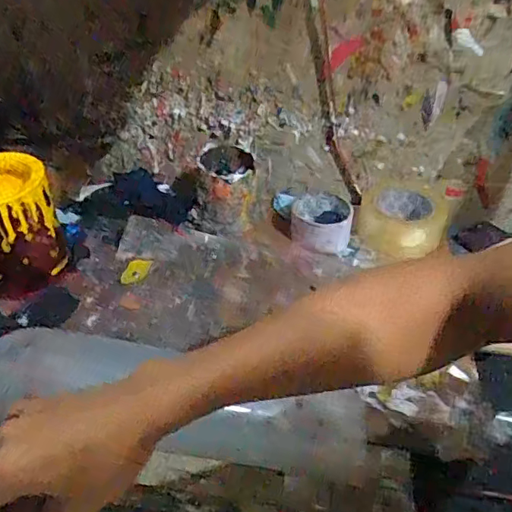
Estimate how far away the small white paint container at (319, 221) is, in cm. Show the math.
Edge pixels: (290, 222), (352, 222)
Actual size ≈ 8.7 cm
Apparent size = 352 - 290 = 62 px
Focal length ≈ 510 px
Distance = focal length × actual size / apparent size = 510 × 8.7 / 62 = 71.6 cm
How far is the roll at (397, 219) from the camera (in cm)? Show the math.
Edge pixels: (357, 219), (448, 219)
Actual size ≈ 13.0 cm
Apparent size = 448 - 357 = 91 px
Distance = focal length × actual size / apparent size = 510 × 13.0 / 91 = 72.9 cm
